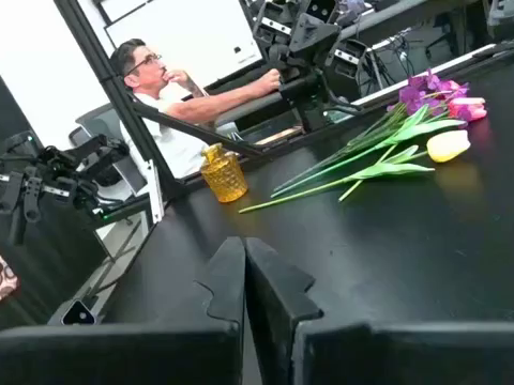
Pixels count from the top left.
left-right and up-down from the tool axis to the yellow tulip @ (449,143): right by 276 mm, down by 37 mm
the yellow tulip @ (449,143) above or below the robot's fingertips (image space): above
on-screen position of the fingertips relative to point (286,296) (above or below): above
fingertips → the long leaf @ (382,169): 426 mm
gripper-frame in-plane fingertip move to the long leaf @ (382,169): right by 216 mm, down by 81 mm
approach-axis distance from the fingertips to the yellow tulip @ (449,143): 324 mm
